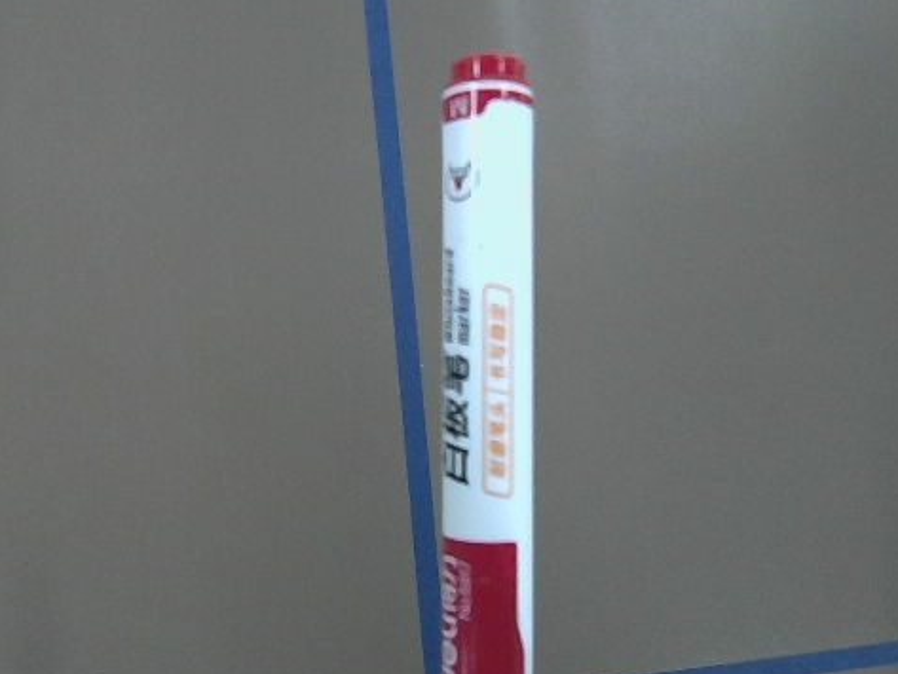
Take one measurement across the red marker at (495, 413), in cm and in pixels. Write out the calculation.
True span: about 1.3 cm
Endpoints: (443, 413), (532, 413)
Span in the image = 532 - 443 = 89 px
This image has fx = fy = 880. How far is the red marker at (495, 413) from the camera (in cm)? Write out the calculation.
Depth = focal length * true span / span in the image = 880 * 1.3 / 89 = 12.9 cm
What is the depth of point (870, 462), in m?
0.401
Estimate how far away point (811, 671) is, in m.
0.394
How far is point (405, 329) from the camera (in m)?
0.378
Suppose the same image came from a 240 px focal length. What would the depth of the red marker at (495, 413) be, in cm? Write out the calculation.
Depth = focal length * true span / span in the image = 240 * 1.3 / 89 = 3.5 cm
